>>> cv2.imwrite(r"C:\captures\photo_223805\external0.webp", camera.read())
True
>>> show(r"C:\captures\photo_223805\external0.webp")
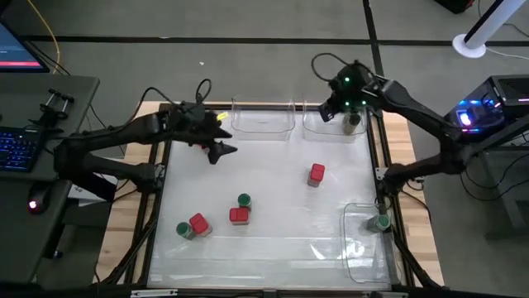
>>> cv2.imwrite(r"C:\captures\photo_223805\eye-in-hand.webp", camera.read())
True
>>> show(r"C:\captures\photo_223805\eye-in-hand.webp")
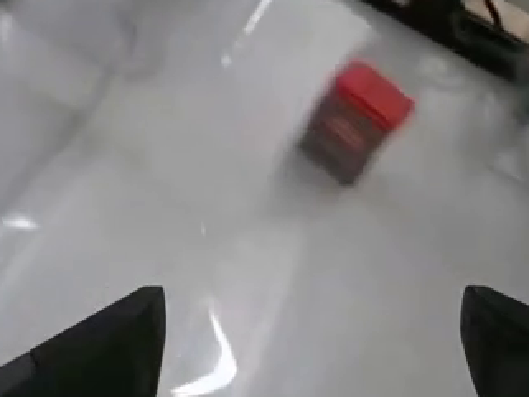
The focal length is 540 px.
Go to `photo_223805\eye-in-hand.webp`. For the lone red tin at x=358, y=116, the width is 2.4 inches.
